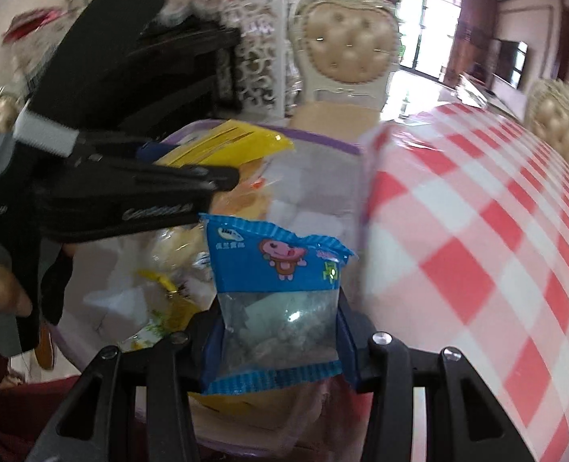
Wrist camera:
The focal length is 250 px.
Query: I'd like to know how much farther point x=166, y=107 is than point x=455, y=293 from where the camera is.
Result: About 1054 mm.
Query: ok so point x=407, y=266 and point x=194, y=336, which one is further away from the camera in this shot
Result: Point x=407, y=266.
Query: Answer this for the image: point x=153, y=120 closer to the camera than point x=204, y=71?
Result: Yes.
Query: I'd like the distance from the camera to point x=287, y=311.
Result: About 101 mm.
